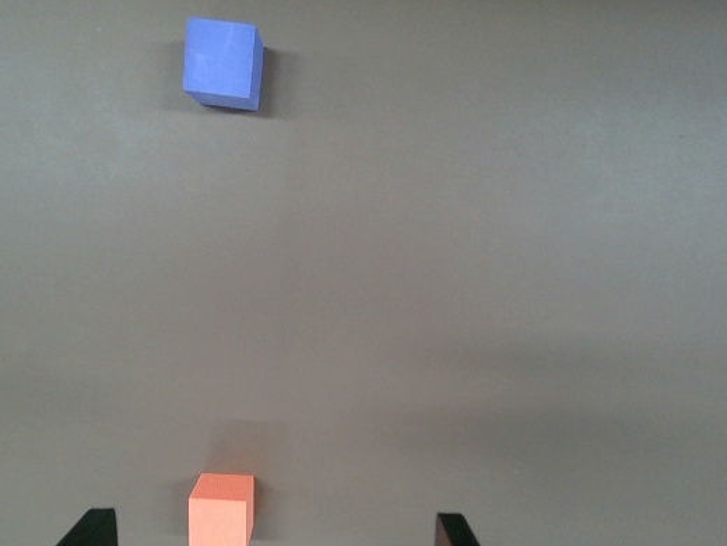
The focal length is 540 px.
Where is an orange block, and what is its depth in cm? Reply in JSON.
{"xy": [221, 513], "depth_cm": 56.3}
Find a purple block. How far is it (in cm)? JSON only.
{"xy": [222, 63], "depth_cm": 47.0}
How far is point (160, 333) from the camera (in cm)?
58.3
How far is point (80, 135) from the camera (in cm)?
54.2
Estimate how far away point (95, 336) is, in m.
0.584
